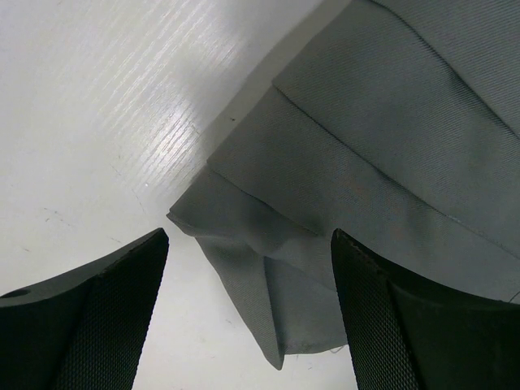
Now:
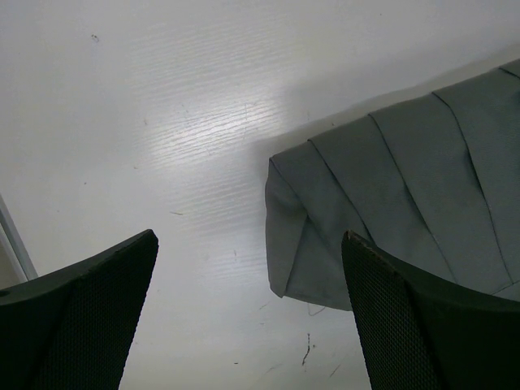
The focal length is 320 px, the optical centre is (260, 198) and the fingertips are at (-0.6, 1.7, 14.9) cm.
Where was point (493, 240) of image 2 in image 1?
out of view
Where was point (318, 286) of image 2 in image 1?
[322, 326]
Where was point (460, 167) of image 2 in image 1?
[448, 102]
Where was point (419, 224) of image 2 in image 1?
[421, 206]
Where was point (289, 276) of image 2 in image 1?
[277, 334]
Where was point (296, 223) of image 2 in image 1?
[257, 271]
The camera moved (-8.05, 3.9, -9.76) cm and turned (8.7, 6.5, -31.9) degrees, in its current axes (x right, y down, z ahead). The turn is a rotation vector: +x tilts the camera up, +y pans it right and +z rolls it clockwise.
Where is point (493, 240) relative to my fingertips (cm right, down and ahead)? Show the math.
Match in image 1: out of view, so can't triangulate
Estimated depth: about 23.2 cm
Right of the camera: about 17.2 cm
Down from the camera: about 3.1 cm
From the fingertips = (right, down, depth) - fingertips = (17.2, 3.1, 23.2) - (-0.6, 1.7, 14.9) = (17.8, 1.4, 8.3) cm
Between the fingers? no
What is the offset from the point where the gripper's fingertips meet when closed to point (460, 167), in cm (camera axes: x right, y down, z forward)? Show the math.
Match in image 1: (448, 102)
Lens distortion: small
With the camera's turn undone = (448, 102) rotated by (-8.7, -6.5, 31.9) degrees = (410, 250)
Parallax in y = 250 - 167 = 83 px
Pixels from centre = 250 - 198 = 52 px
Depth = (focal length * move down - pixels from centre * move ahead) / parallax = (320 * 3.9 - 52 * (-9.76)) / 83 = (1248 - (-507.52)) / 83 = 1755.52 / 83 = 21.2 cm
Right of the camera: about 13.4 cm
Down from the camera: about -2.0 cm
From the fingertips = (right, down, depth) - fingertips = (13.4, -2.0, 21.2) - (-0.6, 1.7, 14.9) = (14.0, -3.7, 6.3) cm
Between the fingers? no
